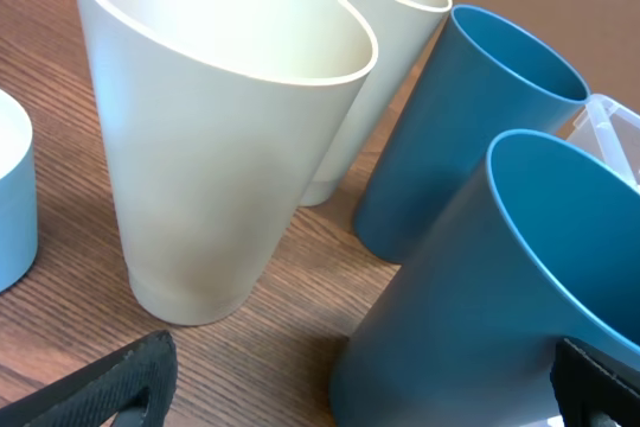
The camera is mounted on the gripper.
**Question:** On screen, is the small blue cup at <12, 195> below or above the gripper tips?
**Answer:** In the shot, the small blue cup at <12, 195> is above the gripper tips.

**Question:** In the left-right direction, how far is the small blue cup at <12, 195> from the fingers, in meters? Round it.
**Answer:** From here, 0.14m left.

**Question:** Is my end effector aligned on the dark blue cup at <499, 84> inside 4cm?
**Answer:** nope

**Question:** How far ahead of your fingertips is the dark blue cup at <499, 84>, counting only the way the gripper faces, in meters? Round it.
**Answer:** Roughly 0.13m.

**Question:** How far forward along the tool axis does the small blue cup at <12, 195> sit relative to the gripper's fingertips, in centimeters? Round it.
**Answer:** I'd say 7cm.

